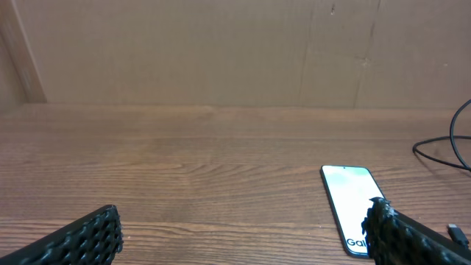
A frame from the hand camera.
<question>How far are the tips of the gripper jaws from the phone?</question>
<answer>304mm in a straight line.</answer>
